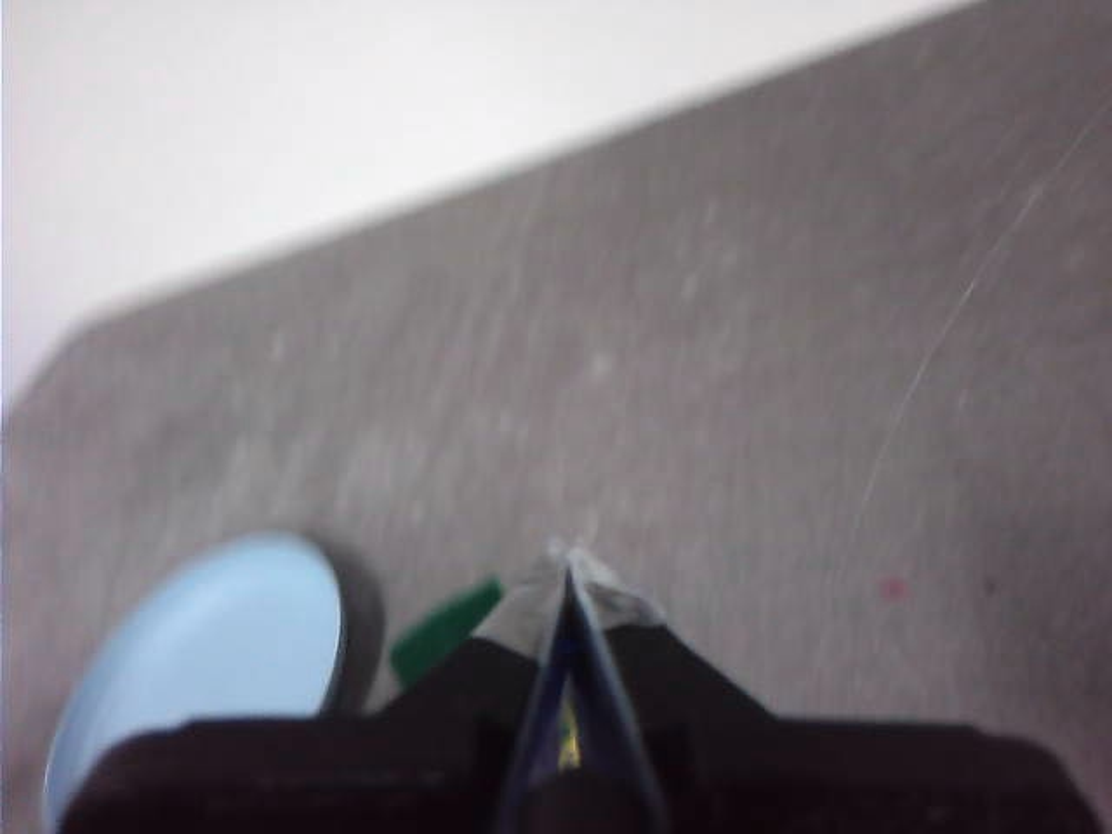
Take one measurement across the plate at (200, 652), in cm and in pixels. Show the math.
True size ≈ 18.3 cm
Opposite edges: (61, 717), (341, 599)
Size in pixels = √((341 − 61)² + (717 − 599)²) = 304 px
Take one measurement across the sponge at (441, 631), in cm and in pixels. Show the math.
True size ≈ 6.8 cm
Opposite edges: (393, 671), (500, 583)
Size in pixels = √((500 − 393)² + (671 − 583)²) = 139 px
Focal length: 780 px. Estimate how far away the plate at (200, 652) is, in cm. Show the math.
Distance from the camera = focal length × true size / size in pixels = 780 × 18.3 / 304 = 47.0 cm
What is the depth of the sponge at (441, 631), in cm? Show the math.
Distance from the camera = focal length × true size / size in pixels = 780 × 6.8 / 139 = 38.2 cm
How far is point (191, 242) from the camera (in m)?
0.918
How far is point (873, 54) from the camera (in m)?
0.638
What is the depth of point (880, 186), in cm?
52.3
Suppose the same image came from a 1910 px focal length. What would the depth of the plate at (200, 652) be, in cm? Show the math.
Distance from the camera = focal length × true size / size in pixels = 1910 × 18.3 / 304 = 115.0 cm
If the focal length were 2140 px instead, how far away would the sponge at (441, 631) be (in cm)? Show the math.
Distance from the camera = focal length × true size / size in pixels = 2140 × 6.8 / 139 = 104.7 cm
